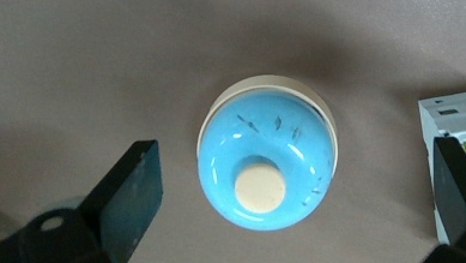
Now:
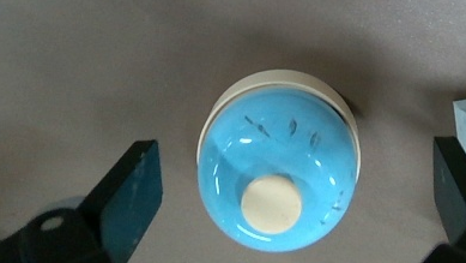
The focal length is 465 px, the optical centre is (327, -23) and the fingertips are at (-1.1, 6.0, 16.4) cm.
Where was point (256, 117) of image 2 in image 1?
[247, 115]
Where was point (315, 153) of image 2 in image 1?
[297, 145]
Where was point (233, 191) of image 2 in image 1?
[228, 179]
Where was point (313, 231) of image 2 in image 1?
[296, 211]
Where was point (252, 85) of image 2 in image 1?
[243, 89]
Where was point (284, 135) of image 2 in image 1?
[271, 131]
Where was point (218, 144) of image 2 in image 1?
[215, 140]
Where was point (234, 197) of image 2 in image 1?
[229, 184]
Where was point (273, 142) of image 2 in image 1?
[261, 136]
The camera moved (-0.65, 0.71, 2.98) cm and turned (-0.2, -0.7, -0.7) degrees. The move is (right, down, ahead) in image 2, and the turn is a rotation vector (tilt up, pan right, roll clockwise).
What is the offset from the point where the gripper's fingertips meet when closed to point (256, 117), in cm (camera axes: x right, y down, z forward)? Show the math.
Same point in image 1: (247, 115)
Lens distortion: small
Corrected for the turn = (247, 115) rotated by (0.2, 0.7, 0.7) degrees = (251, 112)
Disparity in x = 251 − 256 = -5 px, too small to triangulate
Depth ≈ 16.0 cm
Right of the camera = (x − centre x) × depth ÷ focal length = (256 − 327) × 16.0 ÷ 465 = -2.4 cm
Down from the camera = (y − centre y) × depth ÷ focal length = (117 − (-23)) × 16.0 ÷ 465 = 4.8 cm
From the fingertips = (right, down, depth) − fingertips = (-2.4, 4.8, 16.0) − (-1.1, 6.0, 16.4) = (-1.3, -1.2, -0.4) cm
Would closing now pinch that exact spot? maybe
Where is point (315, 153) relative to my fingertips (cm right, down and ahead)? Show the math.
Same point in image 1: (297, 145)
Lens distortion: small
Corrected for the turn = (297, 145) rotated by (0.2, 0.7, 0.7) degrees = (301, 143)
Disparity in x = 301 − 315 = -14 px
Pixels from centre = 301 − 327 = -26 px
Depth = (focal length × move right − pixels from centre × move ahead) ÷ disparity = (465 × (-0.65) − (-26) × 2.98) ÷ (-14) = (-302.25 − (-77.48)) ÷ (-14) = -224.77 ÷ (-14) = 16.1 cm
Right of the camera = (x − centre x) × depth ÷ focal length = (315 − 327) × 16.1 ÷ 465 = -0.4 cm
Down from the camera = (y − centre y) × depth ÷ focal length = (153 − (-23)) × 16.1 ÷ 465 = 6.1 cm
From the fingertips = (right, down, depth) − fingertips = (-0.4, 6.1, 16.1) − (-1.1, 6.0, 16.4) = (0.7, 0.1, -0.3) cm
Would closing now pinch that exact spot? yes
